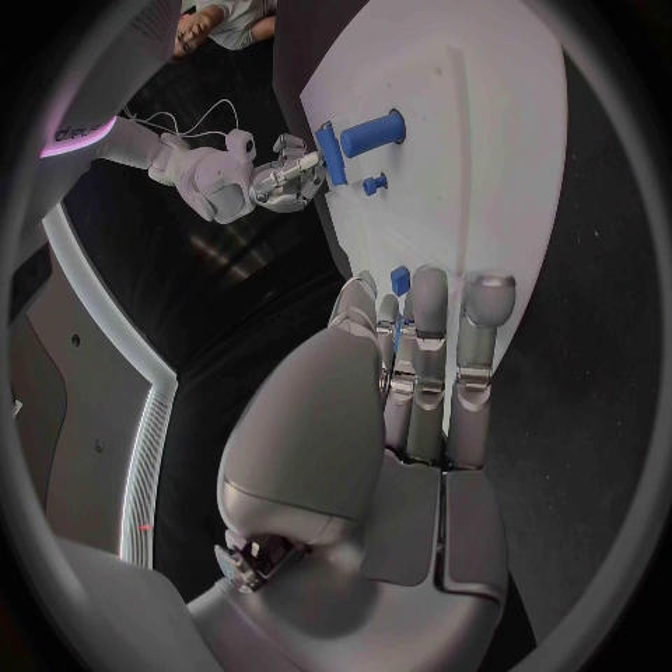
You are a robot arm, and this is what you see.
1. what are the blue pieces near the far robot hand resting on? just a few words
the white table
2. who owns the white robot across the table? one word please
unknown
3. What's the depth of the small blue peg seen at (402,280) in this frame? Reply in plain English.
Depth: 18.2 cm.
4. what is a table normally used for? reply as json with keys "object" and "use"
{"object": "table", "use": "holding things on a flat raised surface"}
